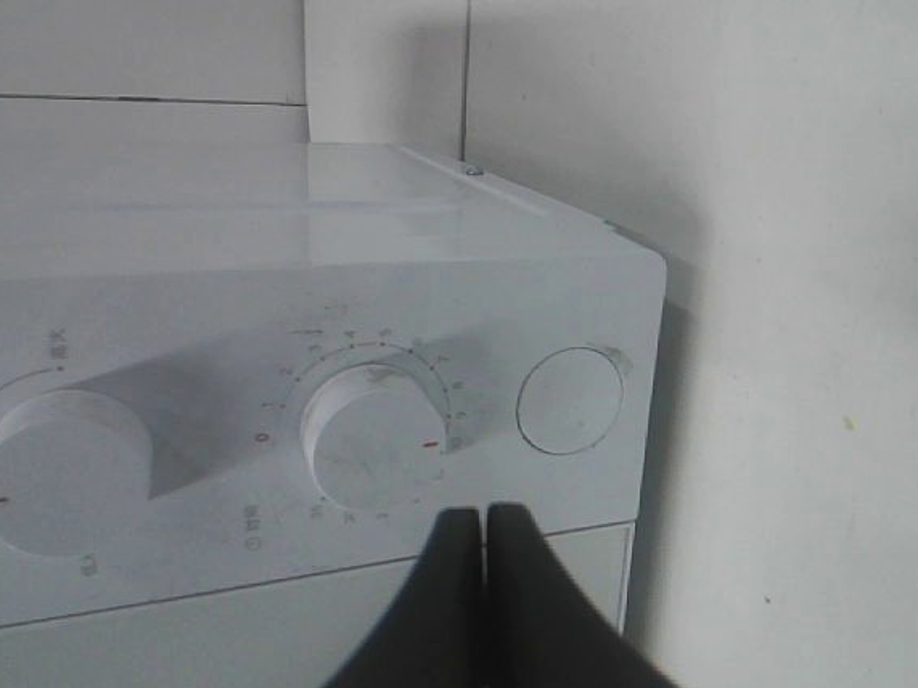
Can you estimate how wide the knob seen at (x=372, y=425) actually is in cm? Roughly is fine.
Approximately 4 cm.
